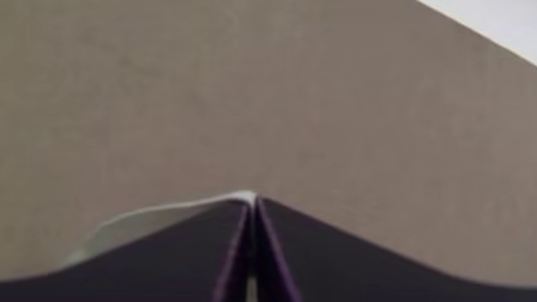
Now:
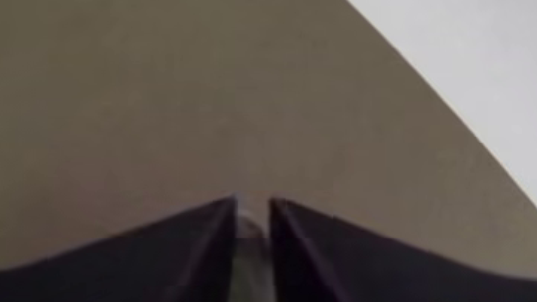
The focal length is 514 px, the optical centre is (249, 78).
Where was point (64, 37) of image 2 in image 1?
out of view
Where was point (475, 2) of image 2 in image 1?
out of view
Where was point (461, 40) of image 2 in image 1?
out of view
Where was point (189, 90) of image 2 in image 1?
out of view
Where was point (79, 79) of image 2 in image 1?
out of view
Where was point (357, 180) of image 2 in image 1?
out of view
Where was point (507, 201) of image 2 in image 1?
out of view
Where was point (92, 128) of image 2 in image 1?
out of view
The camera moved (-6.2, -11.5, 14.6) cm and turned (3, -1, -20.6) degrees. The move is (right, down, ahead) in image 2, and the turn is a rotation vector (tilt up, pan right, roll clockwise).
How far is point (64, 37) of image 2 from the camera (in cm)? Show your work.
Same point in image 1: out of view, so can't triangulate
Estimated depth ~ 16.0 cm
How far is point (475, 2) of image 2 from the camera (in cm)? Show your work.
Same point in image 1: out of view, so can't triangulate
Estimated depth ~ 27.8 cm
